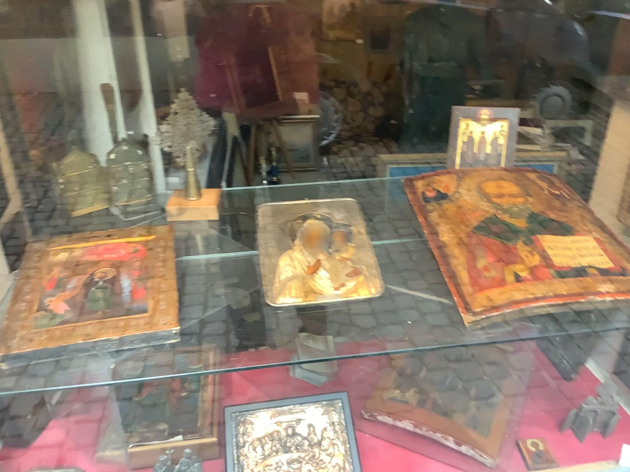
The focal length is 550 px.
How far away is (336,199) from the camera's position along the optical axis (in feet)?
2.44

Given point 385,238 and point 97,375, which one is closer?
point 385,238

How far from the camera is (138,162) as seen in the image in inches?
26.6

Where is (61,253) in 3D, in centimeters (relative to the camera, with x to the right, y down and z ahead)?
(-47, 3, 102)

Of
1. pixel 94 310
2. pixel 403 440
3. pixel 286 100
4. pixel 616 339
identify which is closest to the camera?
pixel 286 100

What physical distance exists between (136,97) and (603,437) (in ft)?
3.93

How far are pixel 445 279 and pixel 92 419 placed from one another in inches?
35.9

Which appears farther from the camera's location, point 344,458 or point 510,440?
point 510,440

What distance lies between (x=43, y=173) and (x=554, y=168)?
70cm

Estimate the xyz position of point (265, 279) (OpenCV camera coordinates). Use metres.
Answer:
(-0.07, 0.06, 0.82)

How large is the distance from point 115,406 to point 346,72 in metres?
0.76

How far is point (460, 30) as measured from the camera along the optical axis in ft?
2.16

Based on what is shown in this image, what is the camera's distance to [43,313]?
3.01 ft

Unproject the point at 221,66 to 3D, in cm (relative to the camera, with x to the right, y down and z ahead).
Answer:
(-11, -19, 63)

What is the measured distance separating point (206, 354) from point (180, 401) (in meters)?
0.13

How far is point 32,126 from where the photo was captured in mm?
635

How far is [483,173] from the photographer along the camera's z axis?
770 mm

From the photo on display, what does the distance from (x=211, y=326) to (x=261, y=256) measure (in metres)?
0.18

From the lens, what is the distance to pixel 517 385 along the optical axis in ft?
3.33

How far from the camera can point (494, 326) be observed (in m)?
0.94

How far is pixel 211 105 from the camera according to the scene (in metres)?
0.66

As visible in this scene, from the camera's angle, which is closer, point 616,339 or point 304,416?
point 304,416

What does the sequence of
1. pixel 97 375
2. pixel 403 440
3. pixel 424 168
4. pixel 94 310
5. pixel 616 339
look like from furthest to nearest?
pixel 616 339 → pixel 403 440 → pixel 94 310 → pixel 97 375 → pixel 424 168
